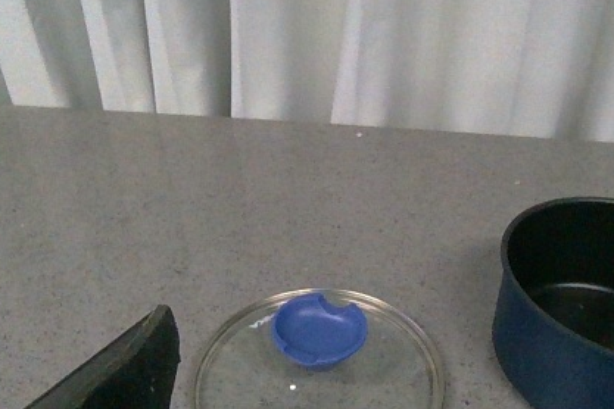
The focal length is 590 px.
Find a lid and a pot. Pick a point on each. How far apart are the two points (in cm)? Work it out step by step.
Lid: pixel (317, 396), depth: about 38.5 cm
Pot: pixel (595, 268), depth: about 47.0 cm
Gap in the image plane: about 23.0 cm
Depth gap = 47.0 - 38.5 = 8.5 cm
Straight-line distance = sqrt(gap in the image plane^2 + depth gap^2) = sqrt(23.0^2 + 8.5^2) = 24.5 cm
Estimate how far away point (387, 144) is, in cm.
70.8
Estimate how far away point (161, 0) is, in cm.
66.0
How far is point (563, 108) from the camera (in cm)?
72.0
